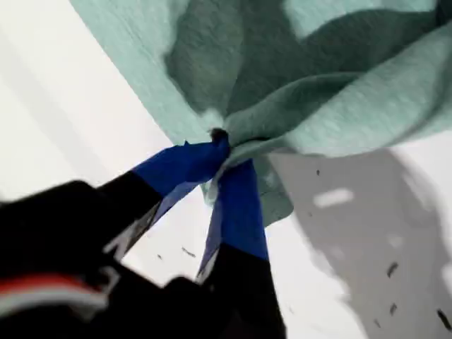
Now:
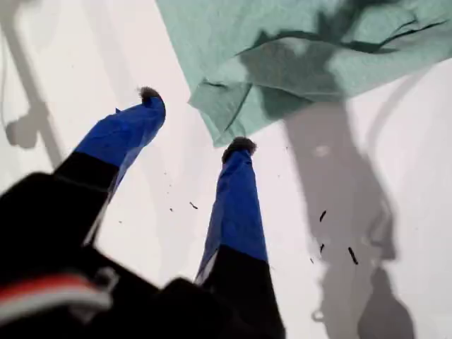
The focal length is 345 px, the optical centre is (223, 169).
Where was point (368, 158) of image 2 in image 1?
[419, 180]
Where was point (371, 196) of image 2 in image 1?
[429, 232]
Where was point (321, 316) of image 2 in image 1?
out of view
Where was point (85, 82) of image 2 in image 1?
out of view
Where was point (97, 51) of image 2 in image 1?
out of view
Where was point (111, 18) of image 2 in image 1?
out of view
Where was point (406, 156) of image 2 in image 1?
out of view
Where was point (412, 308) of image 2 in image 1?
out of view
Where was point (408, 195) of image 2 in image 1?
out of view
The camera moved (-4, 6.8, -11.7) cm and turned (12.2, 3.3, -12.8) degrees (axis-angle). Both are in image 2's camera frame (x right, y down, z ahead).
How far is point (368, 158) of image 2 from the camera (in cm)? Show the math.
Match in image 1: (419, 180)
Lens distortion: small
With the camera's turn undone = (419, 180) rotated by (-12.2, -3.3, 12.8) degrees = (386, 295)
Shift in y = 295 − 158 = 137 px
Pixels from centre = 295 − 169 = 126 px
Depth = (focal length × move down − pixels from centre × move ahead) ÷ shift = (345 × 6.8 − 126 × (-11.7)) ÷ 137 = (2346 − (-1474.2)) ÷ 137 = 3820.2 ÷ 137 = 27.9 cm
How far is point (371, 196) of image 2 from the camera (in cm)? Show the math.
Match in image 1: (429, 232)
Lens distortion: small
With the camera's turn undone = (429, 232) rotated by (-12.2, -3.3, 12.8) degrees = (390, 354)
Shift in y = 354 − 196 = 158 px
Pixels from centre = 354 − 169 = 185 px
Depth = (focal length × move down − pixels from centre × move ahead) ÷ shift = (345 × 6.8 − 185 × (-11.7)) ÷ 158 = (2346 − (-2164.5)) ÷ 158 = 4510.5 ÷ 158 = 28.5 cm
